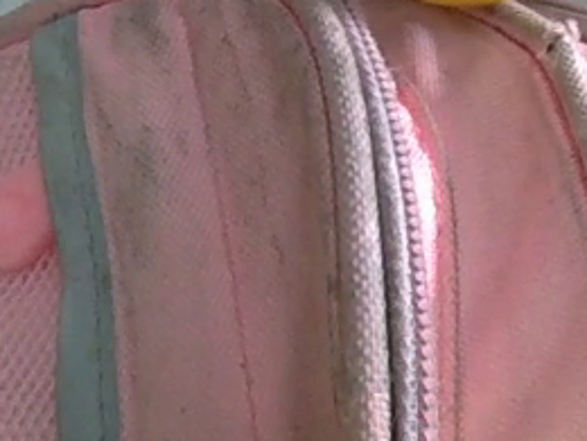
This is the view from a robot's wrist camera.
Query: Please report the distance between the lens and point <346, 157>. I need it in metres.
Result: 0.095 metres.
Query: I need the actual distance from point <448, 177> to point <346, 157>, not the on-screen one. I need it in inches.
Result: 1.1 inches.
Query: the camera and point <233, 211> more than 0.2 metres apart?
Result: No.
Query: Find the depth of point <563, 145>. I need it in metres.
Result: 0.113 metres.
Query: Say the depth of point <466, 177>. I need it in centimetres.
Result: 11.8 centimetres.
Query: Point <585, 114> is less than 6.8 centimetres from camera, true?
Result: No.
